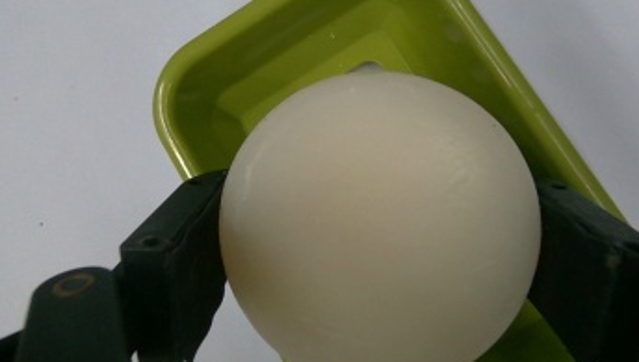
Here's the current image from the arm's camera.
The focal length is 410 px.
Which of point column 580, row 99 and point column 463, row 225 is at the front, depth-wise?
Point column 463, row 225.

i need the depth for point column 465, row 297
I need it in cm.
6.8 cm.

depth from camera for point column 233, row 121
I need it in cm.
13.5 cm.

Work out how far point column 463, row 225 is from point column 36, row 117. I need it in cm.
16.9 cm.

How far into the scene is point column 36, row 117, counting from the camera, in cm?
16.1 cm.

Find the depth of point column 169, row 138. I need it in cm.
11.3 cm.

